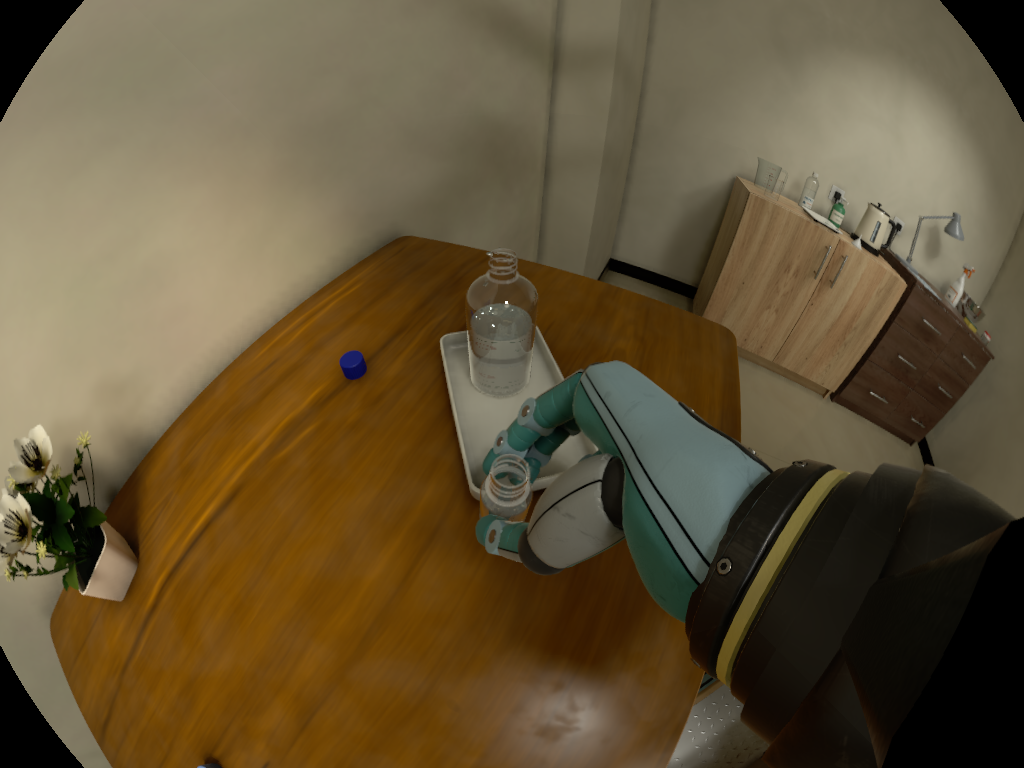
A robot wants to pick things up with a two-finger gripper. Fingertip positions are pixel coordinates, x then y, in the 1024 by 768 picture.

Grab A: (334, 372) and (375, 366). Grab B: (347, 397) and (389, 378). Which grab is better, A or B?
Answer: A

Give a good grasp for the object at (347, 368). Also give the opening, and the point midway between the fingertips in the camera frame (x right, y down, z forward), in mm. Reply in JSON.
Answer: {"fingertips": [[335, 377], [375, 360]], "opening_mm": 49, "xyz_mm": [-172, -17, 354]}

